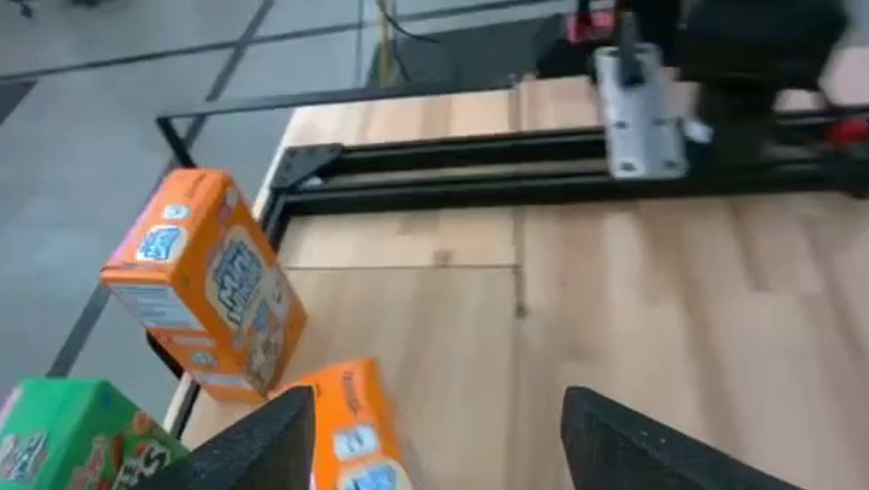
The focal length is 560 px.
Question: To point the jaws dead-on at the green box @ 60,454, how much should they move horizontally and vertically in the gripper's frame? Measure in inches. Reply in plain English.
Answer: To line the gripper up with the green box @ 60,454 in its own frame, it should move 5.2 in left and 2.5 in down.

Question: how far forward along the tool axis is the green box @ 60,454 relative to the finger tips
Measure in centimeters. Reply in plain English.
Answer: Moving straight along its axis, the tool tip reaches the level of the green box @ 60,454 after 7.7 cm.

